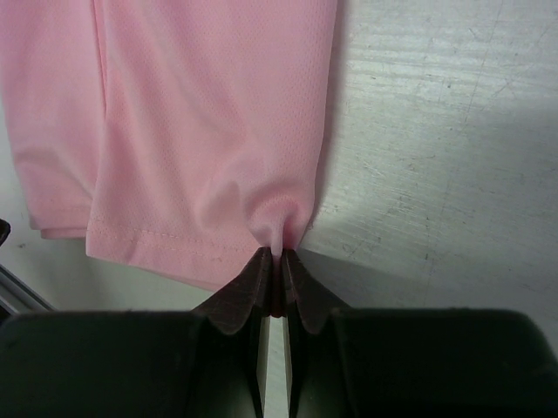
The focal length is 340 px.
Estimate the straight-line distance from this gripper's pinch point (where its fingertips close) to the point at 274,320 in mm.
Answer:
37

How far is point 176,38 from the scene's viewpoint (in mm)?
159

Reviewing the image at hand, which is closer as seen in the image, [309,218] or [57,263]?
[309,218]

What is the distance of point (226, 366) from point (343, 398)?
0.081 ft

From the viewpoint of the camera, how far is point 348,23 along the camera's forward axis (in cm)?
12.1

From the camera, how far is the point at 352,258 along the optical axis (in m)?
0.14

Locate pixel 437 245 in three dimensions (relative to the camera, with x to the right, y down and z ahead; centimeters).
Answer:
(5.6, 1.3, 11.9)

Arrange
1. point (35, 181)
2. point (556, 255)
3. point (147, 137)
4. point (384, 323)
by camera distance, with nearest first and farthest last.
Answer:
point (384, 323), point (556, 255), point (147, 137), point (35, 181)

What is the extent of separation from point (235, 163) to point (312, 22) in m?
0.06

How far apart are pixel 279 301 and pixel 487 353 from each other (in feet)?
0.37

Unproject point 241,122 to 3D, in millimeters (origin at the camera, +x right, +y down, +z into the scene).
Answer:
(-16, -37, 150)

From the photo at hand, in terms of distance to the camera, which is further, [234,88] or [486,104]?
[234,88]

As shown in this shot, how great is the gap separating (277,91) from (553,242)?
0.348 ft

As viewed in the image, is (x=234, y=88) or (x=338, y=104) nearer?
(x=338, y=104)

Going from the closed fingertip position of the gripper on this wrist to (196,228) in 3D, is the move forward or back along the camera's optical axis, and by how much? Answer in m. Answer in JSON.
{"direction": "forward", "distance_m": 0.026}

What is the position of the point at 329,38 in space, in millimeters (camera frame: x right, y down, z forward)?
(19, -61, 123)

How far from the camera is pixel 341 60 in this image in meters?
0.12

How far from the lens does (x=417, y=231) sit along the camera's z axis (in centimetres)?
12.2

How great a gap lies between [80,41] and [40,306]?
0.729 ft

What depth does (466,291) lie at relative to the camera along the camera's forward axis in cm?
11.7

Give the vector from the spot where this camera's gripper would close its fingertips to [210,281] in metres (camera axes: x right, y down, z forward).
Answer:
(-0.031, 0.019, 0.027)

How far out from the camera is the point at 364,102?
123 mm

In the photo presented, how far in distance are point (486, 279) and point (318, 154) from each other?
2.86 inches

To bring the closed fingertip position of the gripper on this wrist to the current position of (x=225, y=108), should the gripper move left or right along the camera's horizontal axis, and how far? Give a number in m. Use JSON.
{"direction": "left", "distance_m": 0.020}

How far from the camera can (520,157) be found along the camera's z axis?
10.2 cm

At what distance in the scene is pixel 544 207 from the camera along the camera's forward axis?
0.10m

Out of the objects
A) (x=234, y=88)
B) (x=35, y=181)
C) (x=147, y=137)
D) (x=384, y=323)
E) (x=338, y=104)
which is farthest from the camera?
(x=35, y=181)
